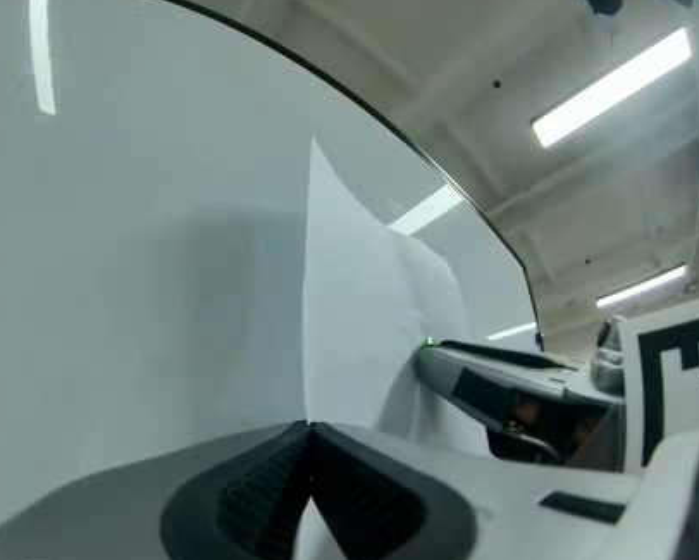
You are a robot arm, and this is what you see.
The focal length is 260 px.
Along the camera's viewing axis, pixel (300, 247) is 0.16 m out.
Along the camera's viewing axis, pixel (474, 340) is 0.27 m out.
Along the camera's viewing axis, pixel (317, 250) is 0.17 m out.
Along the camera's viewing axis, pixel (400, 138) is 0.37 m out.
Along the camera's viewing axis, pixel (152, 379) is 0.08 m out.
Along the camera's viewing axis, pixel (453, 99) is 1.93 m out.
